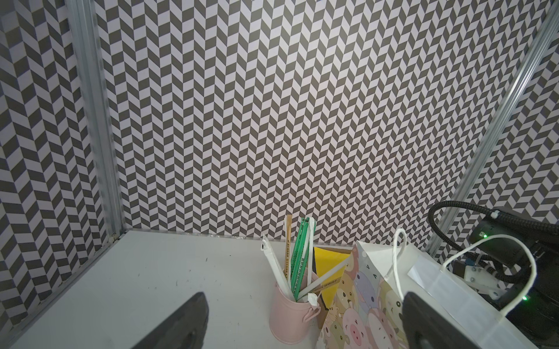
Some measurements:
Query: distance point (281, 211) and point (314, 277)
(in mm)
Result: 289 millimetres
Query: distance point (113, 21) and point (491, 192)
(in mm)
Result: 1211 millimetres
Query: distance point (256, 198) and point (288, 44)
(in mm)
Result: 425 millimetres
